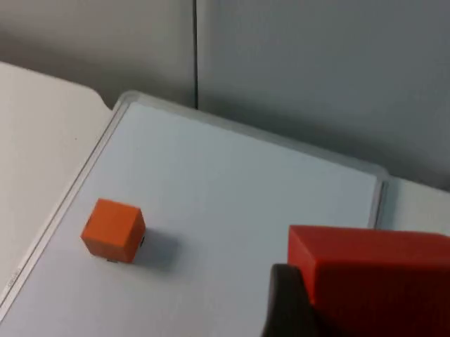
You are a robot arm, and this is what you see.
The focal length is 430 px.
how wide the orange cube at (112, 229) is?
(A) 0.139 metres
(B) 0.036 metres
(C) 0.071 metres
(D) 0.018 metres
(C)
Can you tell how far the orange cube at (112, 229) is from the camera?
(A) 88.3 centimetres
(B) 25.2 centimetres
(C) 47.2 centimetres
(C)
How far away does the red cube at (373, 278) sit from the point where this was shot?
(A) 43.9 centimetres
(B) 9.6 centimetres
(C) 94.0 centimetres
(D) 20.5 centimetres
(B)
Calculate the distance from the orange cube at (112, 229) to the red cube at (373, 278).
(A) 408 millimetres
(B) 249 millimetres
(A)
